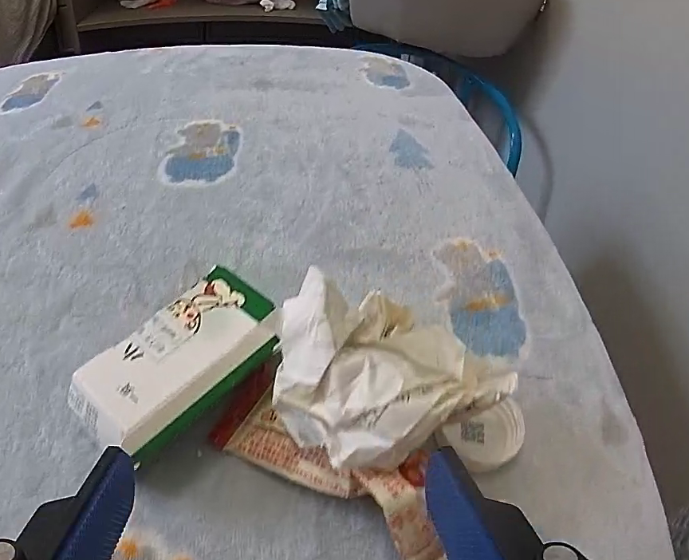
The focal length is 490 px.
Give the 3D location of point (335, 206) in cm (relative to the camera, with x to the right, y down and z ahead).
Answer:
(-0.5, -4.5, 29.6)

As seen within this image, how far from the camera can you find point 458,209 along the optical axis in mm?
316

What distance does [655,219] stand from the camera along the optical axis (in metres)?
0.567

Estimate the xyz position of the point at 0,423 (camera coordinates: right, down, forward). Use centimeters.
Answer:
(-14.7, 5.8, 16.7)

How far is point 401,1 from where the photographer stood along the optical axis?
73.1 cm

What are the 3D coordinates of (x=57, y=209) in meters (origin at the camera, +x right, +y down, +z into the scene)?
(-0.175, -0.049, 0.265)

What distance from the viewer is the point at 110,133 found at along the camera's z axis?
331 millimetres

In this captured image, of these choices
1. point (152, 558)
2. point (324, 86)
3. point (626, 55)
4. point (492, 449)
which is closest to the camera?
point (152, 558)

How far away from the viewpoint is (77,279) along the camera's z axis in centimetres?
22.9

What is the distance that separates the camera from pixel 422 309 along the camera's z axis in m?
0.248

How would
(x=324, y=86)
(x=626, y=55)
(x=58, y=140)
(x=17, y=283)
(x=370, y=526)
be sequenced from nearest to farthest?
(x=370, y=526)
(x=17, y=283)
(x=58, y=140)
(x=324, y=86)
(x=626, y=55)

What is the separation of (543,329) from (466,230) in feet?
0.263

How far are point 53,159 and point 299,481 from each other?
286 mm

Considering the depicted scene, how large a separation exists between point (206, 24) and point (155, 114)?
2.905 feet

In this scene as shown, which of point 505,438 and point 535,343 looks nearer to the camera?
point 505,438

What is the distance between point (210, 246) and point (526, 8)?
801 mm

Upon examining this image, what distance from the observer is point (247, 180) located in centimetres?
30.5

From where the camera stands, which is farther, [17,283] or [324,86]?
[324,86]

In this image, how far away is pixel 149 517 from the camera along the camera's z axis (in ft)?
0.510

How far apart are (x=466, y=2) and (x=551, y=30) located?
177 mm

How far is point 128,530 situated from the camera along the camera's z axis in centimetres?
15.0

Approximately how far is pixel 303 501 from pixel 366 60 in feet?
1.472

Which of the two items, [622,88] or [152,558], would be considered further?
[622,88]
